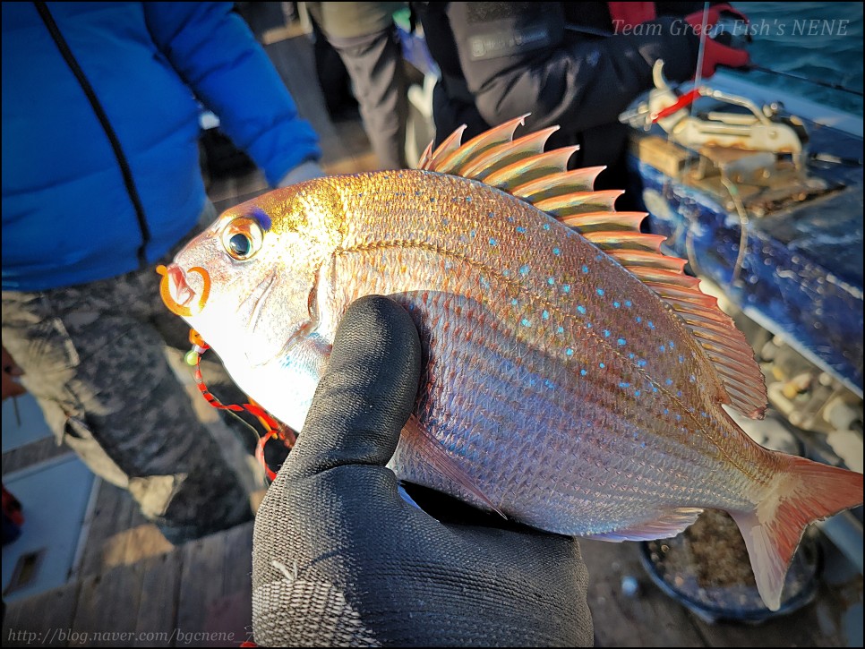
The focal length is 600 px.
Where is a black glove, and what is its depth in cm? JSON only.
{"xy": [387, 538], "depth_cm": 17.7}
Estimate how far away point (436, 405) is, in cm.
22.1
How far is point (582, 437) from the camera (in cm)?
22.0
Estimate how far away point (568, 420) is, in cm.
21.9
